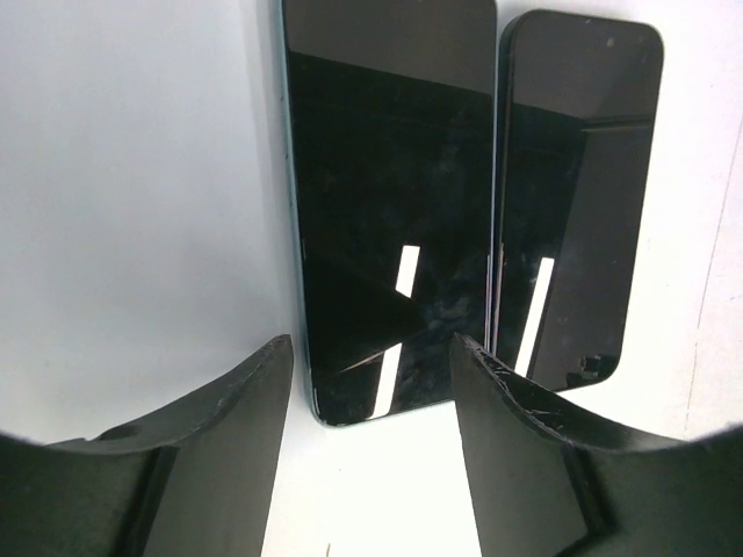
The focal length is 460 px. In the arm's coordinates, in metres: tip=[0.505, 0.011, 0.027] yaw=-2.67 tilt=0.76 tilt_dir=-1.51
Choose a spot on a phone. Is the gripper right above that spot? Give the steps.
Phone: at (390, 78)
Where the gripper would land: (361, 328)
Offset right in the picture ≈ 0.009 m
Offset up in the picture ≈ 0.081 m
Picture right, in the arm's axes = (cos(yaw), sin(yaw)) = (cos(-2.67), sin(-2.67)) = (-0.891, -0.454)
Picture up, in the arm's axes = (-sin(yaw), cos(yaw)) = (0.454, -0.891)
Move = offset right × picture right + offset up × picture up = 0.009 × (-0.891, -0.454) + 0.081 × (0.454, -0.891) = (0.029, -0.076) m
Goal = tip + move = (0.505, 0.011) + (0.029, -0.076) = (0.534, -0.065) m
Distance to move = √(0.029² + (-0.076)²) = 0.081 m
Lined up (within 0.02 m)? 0.081 ≥ 0.02, so no
